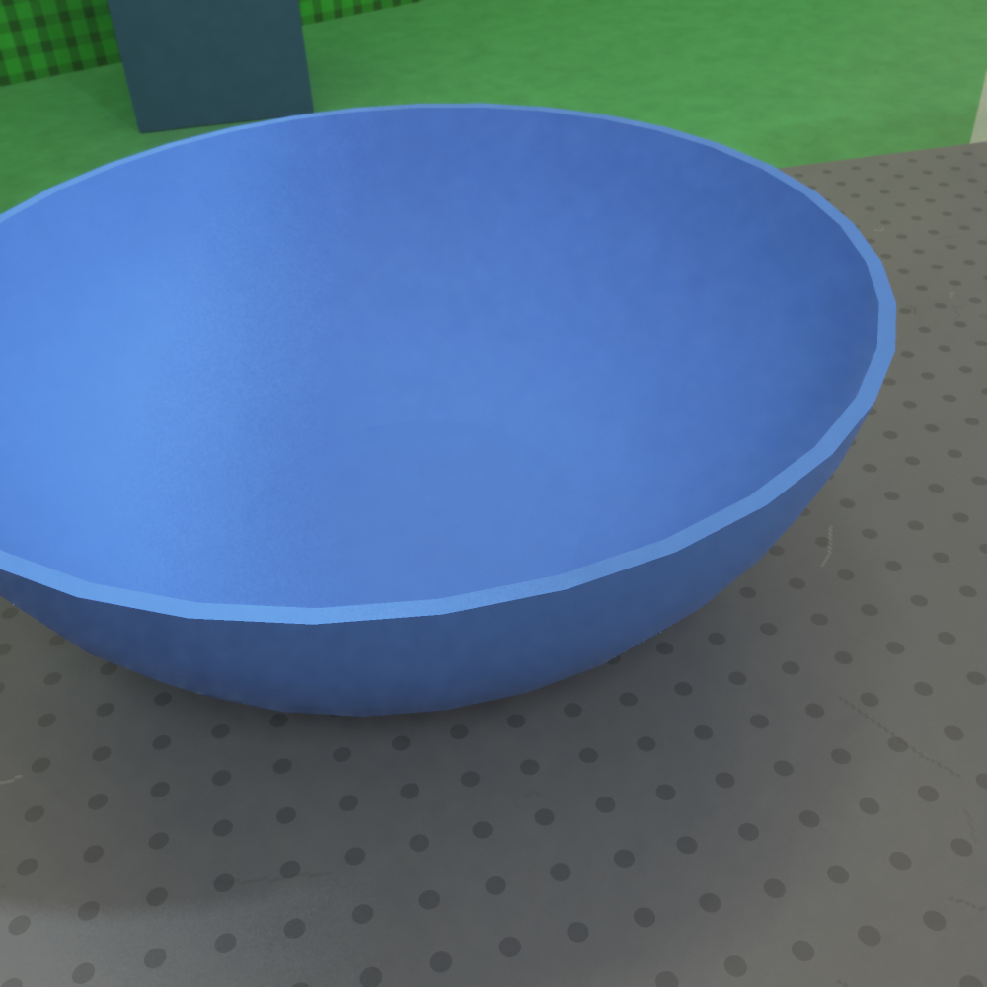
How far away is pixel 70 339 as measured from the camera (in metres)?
0.262

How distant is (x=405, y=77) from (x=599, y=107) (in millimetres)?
496

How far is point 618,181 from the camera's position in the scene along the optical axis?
11.23 inches

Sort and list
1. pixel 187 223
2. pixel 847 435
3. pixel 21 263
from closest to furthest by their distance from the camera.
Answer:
pixel 847 435 < pixel 21 263 < pixel 187 223

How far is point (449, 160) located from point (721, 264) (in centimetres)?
8.1

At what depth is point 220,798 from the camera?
205mm

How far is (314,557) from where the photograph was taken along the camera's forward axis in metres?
0.251

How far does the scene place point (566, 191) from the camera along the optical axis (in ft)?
0.961

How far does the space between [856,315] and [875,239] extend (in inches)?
6.75

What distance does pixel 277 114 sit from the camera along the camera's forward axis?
240.3cm

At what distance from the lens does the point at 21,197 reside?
2.131 m

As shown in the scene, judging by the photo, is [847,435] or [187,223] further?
[187,223]

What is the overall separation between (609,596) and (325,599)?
0.100 meters

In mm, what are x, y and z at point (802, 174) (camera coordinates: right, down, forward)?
(114, -118, 413)

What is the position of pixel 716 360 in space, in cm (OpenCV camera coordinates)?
(5.2, -3.1, 26.3)

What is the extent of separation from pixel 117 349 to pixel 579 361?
11.5cm

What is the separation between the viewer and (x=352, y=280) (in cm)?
30.3

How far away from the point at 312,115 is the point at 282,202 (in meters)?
0.024

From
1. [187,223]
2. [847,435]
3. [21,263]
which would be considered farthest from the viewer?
[187,223]

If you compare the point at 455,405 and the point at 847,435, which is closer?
the point at 847,435

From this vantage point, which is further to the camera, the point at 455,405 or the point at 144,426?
the point at 455,405

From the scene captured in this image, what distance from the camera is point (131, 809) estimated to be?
0.670ft

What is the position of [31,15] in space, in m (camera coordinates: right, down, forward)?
(-1.079, -1.116, 2.610)
